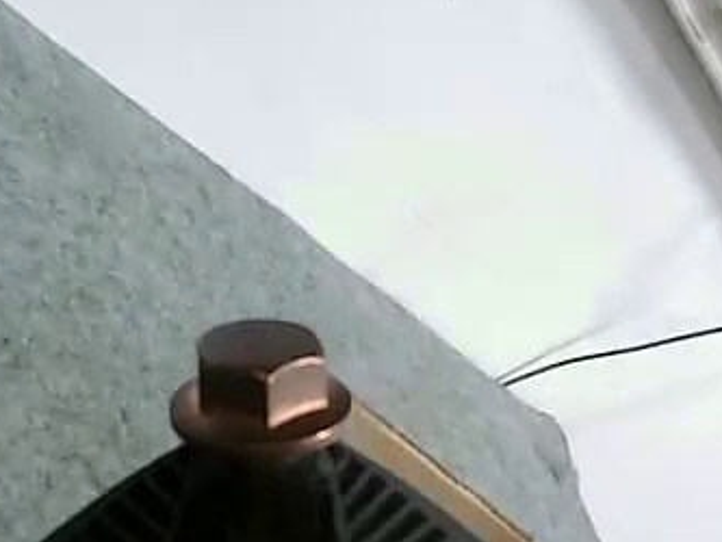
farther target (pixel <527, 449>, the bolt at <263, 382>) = pixel <527, 449>
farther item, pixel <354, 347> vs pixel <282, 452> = pixel <354, 347>
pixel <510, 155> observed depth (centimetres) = 60
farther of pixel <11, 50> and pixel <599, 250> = pixel <599, 250>
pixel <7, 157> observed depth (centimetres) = 36
